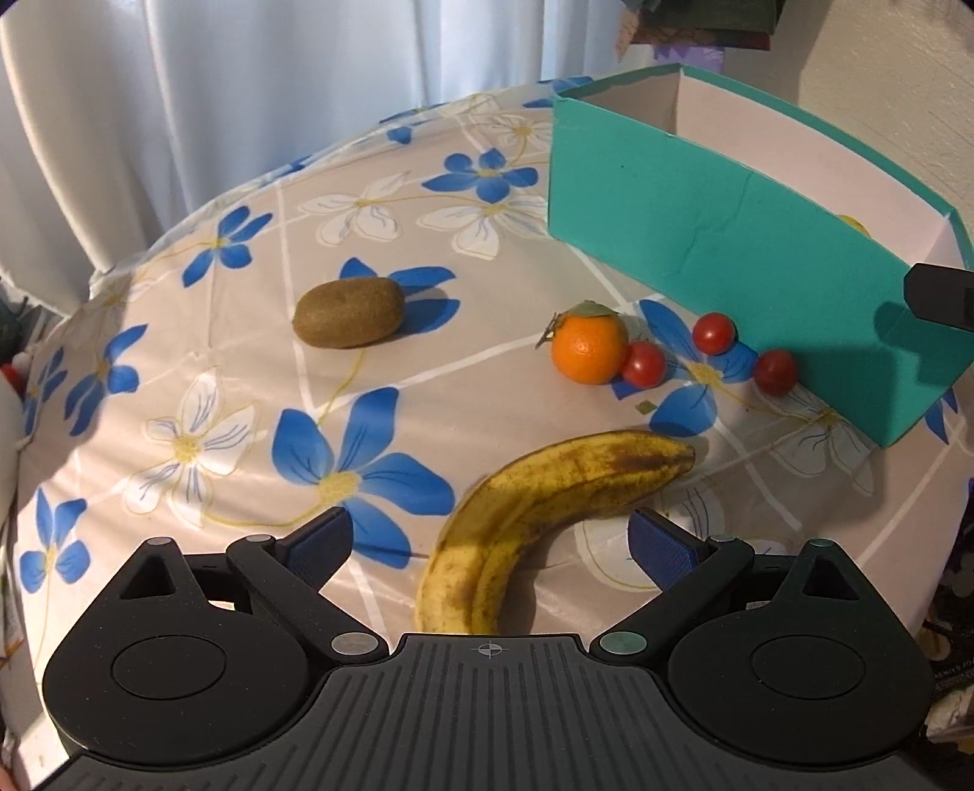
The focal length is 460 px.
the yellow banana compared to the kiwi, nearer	The yellow banana.
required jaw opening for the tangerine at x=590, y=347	3.8 centimetres.
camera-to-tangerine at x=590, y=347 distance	21.7 centimetres.
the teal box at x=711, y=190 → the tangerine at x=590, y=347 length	11.1 centimetres.
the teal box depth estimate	20.2 centimetres.
